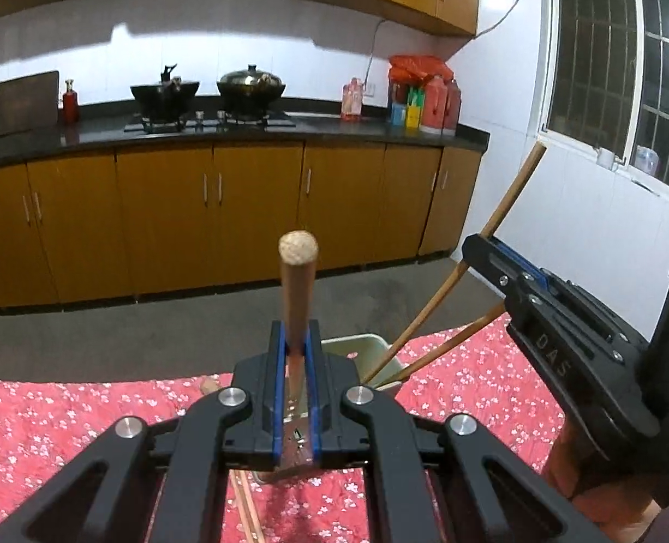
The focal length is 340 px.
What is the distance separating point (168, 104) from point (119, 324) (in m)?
0.966

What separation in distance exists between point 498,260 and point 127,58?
1.821m

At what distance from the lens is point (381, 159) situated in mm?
1523

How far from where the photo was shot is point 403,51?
1.840 m

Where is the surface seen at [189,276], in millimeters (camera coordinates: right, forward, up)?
(-642, 1392, -26)

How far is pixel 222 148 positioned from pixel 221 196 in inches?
7.93

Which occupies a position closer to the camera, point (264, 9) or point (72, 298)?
point (72, 298)

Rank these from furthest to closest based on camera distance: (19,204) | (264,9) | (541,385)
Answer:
(264,9)
(19,204)
(541,385)

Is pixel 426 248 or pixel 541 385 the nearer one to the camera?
pixel 541 385

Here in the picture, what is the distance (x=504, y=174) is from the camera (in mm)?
1737

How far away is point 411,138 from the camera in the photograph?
155.4 cm

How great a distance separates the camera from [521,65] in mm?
1418

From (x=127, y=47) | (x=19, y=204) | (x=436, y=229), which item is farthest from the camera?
(x=436, y=229)

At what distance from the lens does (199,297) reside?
1.480m

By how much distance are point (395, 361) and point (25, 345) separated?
4.915 feet

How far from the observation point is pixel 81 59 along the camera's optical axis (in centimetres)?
104.7

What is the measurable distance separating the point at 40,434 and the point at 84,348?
3.417 ft

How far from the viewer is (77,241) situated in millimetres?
1052

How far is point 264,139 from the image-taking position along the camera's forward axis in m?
1.224

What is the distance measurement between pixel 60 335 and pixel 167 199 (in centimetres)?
77.0

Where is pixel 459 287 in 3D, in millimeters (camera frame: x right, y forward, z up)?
(751, 1910, -103)

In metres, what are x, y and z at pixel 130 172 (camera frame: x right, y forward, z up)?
(-0.748, 1.034, 0.364)

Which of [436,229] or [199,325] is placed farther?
[436,229]
